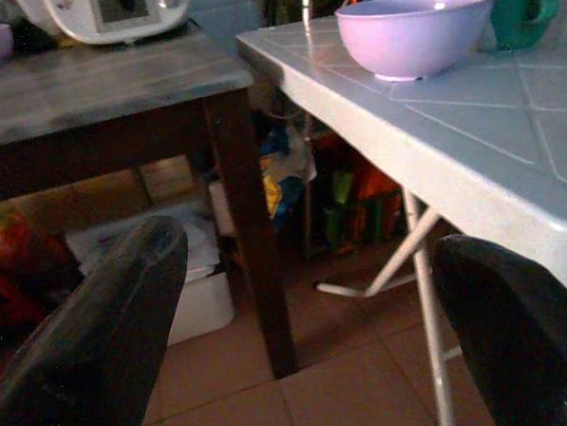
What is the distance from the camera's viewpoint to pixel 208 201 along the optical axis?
102.5 centimetres

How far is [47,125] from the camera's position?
0.432 meters

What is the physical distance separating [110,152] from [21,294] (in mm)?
648

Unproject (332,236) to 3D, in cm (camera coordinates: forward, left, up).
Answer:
(107.5, -14.0, -6.5)

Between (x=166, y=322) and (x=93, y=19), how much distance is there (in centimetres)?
82.9

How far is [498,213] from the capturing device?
0.201 meters

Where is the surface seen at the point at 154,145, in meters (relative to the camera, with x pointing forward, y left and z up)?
(0.511, 0.171, 0.090)

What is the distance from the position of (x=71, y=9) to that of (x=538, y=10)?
76.9cm

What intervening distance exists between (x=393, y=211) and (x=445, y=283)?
3.365 feet

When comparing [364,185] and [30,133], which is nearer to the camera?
[30,133]

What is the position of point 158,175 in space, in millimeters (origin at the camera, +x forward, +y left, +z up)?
(1034, 337, 101)

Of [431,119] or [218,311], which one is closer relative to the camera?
[431,119]

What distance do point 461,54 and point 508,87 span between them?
2.26 inches

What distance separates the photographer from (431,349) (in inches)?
28.43

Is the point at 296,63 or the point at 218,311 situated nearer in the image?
the point at 296,63

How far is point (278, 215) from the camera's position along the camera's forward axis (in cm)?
91.9

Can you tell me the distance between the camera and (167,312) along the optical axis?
0.085 meters

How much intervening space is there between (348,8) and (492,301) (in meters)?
0.389

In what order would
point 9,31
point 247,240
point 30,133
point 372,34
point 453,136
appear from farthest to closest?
1. point 9,31
2. point 247,240
3. point 30,133
4. point 372,34
5. point 453,136

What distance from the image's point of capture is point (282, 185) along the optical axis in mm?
875

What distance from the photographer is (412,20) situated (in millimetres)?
306

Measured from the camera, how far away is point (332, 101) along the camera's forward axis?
1.234 ft

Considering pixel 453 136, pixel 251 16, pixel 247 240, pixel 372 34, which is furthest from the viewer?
pixel 251 16
